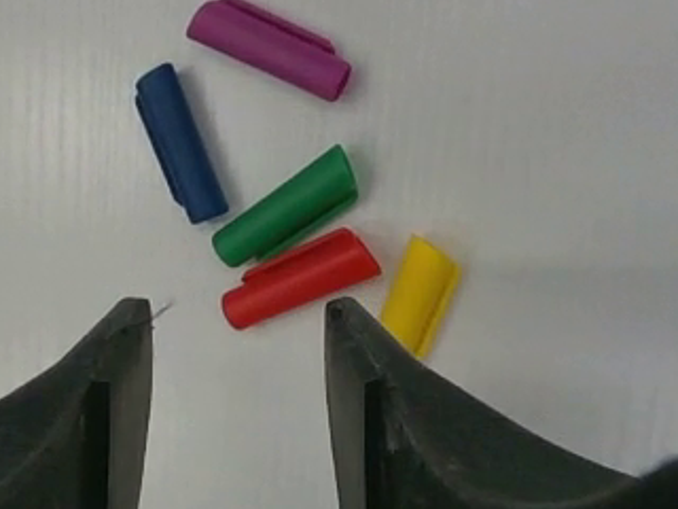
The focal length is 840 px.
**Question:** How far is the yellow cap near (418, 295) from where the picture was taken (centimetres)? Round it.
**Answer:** 21 cm

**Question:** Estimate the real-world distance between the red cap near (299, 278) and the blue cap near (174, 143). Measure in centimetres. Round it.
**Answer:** 5 cm

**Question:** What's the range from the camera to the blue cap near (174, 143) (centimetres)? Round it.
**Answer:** 21 cm

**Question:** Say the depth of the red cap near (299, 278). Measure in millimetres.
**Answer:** 211 mm

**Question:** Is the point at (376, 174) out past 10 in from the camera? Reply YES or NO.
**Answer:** NO

